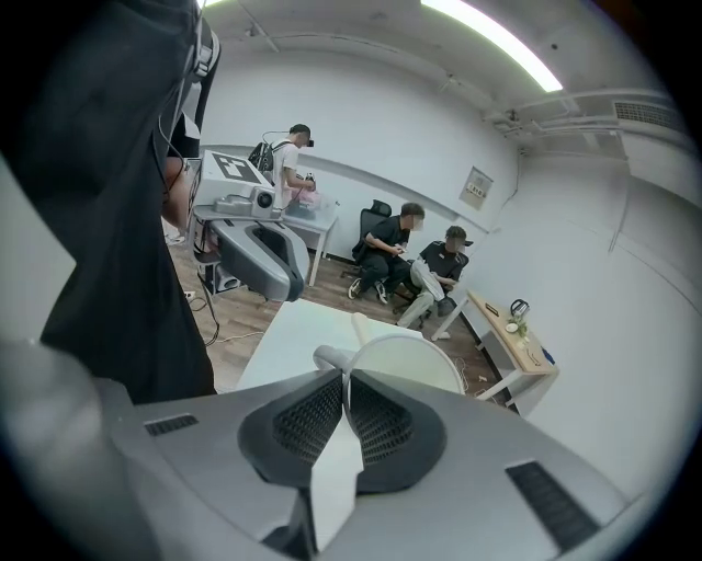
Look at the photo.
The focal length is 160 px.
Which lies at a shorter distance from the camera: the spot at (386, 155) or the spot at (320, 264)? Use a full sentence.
Looking at the spot at (386, 155) and the spot at (320, 264), the camera sits closer to the spot at (386, 155).
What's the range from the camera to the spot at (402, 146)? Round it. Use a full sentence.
The range from the camera to the spot at (402, 146) is 1.8 metres.
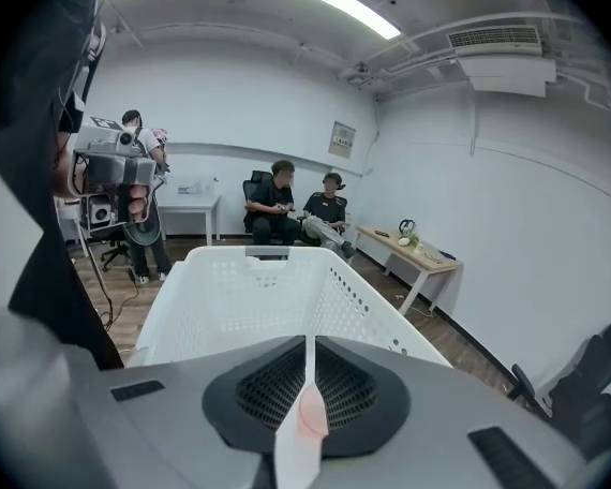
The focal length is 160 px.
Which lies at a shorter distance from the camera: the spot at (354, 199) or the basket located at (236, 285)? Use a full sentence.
Looking at the spot at (354, 199) and the basket located at (236, 285), the camera sits closer to the basket located at (236, 285).
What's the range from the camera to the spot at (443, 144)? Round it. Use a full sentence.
The range from the camera to the spot at (443, 144) is 1.6 metres.
